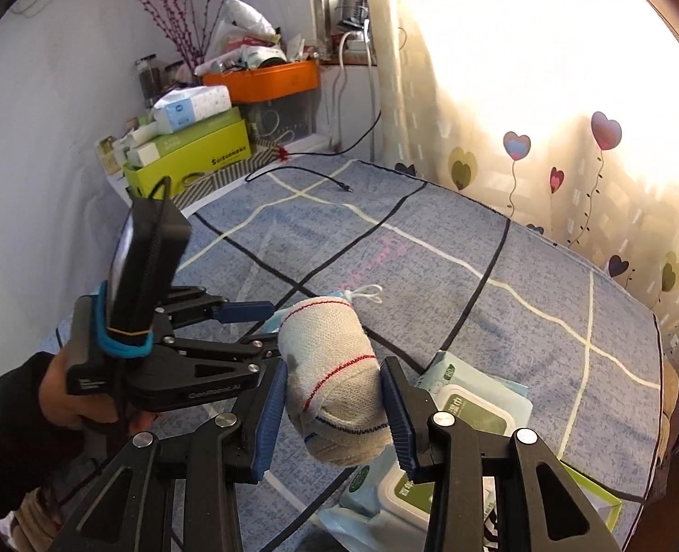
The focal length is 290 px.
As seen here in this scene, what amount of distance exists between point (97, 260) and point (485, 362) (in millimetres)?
1308

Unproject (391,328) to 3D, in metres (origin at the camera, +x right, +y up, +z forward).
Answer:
(0.051, -0.051, 0.274)

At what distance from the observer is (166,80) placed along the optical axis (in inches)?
28.49

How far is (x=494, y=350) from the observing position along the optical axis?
0.825ft

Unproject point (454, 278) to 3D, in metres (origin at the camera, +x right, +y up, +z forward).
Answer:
(0.137, -0.001, 0.321)

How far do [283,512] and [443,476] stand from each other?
183 millimetres

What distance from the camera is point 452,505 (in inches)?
1.72

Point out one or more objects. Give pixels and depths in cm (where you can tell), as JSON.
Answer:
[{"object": "orange tray", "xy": [271, 81], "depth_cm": 49.1}, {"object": "rolled white cloth", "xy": [337, 383], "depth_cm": 10.6}, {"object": "wipe packs", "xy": [471, 416]}]

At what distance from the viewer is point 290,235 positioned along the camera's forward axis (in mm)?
386

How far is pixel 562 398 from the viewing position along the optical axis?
0.669ft

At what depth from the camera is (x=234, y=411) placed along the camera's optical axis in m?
0.080

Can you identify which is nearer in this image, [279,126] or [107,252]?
[279,126]

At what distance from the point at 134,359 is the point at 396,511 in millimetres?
168

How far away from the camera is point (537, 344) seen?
0.823 feet

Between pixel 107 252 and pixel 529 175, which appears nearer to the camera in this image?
pixel 529 175

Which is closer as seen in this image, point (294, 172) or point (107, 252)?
point (294, 172)

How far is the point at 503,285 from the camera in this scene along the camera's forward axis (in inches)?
12.21

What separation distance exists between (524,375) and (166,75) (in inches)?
50.48
